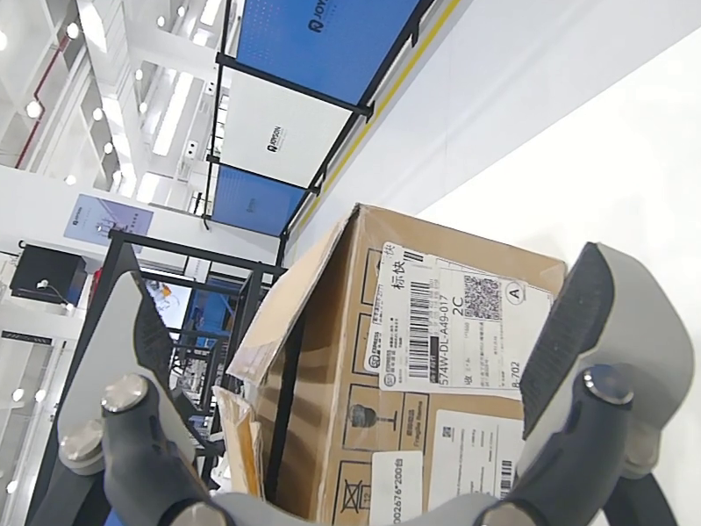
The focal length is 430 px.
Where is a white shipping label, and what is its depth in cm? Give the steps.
Location: (396, 471)
Edges: (371, 488), (422, 488)
Apparent size = 422 - 371 = 51 px
True size ≈ 2.8 cm
Distance = focal length · true size / apparent size = 430 · 2.8 / 51 = 23.6 cm
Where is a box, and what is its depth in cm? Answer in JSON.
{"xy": [361, 459], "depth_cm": 21.8}
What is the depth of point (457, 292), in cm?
25.9
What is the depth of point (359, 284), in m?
0.236
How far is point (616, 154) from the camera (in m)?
0.289
